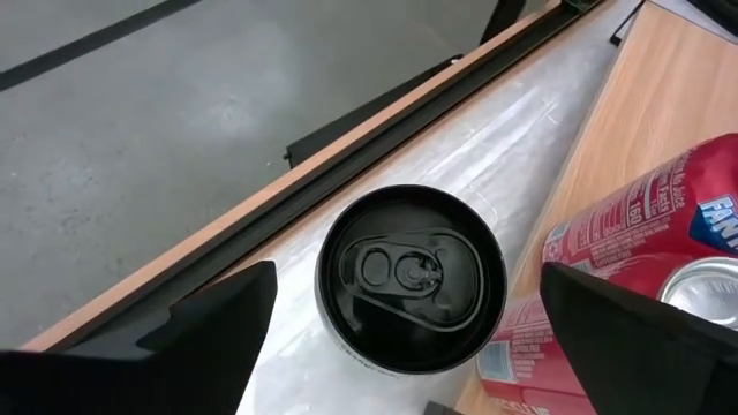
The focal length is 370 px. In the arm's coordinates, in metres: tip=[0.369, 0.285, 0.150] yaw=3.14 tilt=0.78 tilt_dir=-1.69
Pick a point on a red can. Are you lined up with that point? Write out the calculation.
Red can: pixel (670, 213)
Going straight down, the gripper lands at: (406, 276)
Gap right in the picture ≈ 0.101 m
Gap up in the picture ≈ 0.027 m
Picture right, in the arm's axes = (cos(yaw), sin(yaw)) = (cos(3.14), sin(3.14)) = (-1.000, 0.002)
Picture up, in the arm's axes = (-sin(yaw), cos(yaw)) = (-0.002, -1.000)
Move = gap right × picture right + gap up × picture up = 0.101 × (-1.000, 0.002) + 0.027 × (-0.002, -1.000) = (-0.101, -0.027) m
New position = tip + move = (0.369, 0.285) + (-0.101, -0.027) = (0.268, 0.258) m
Length of the move = √((-0.101)² + (-0.027)²) = 0.105 m
Lined up (within 0.02 m)? 0.105 ≥ 0.02, so no
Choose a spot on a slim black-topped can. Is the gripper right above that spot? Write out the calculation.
Slim black-topped can: pixel (411, 278)
Going straight down, the gripper lands at: (406, 276)
Gap right in the picture ≈ 0.000 m
Gap up in the picture ≈ -0.002 m
Picture right, in the arm's axes = (cos(yaw), sin(yaw)) = (cos(3.14), sin(3.14)) = (-1.000, 0.002)
Picture up, in the arm's axes = (-sin(yaw), cos(yaw)) = (-0.002, -1.000)
Move = gap right × picture right + gap up × picture up = 0.000 × (-1.000, 0.002) + (-0.002) × (-0.002, -1.000) = (0.000, 0.002) m
New position = tip + move = (0.369, 0.285) + (0.000, 0.002) = (0.369, 0.287) m
Length of the move = √(0.000² + 0.002²) = 0.002 m
Lined up (within 0.02 m)? 0.002 < 0.02, so yes
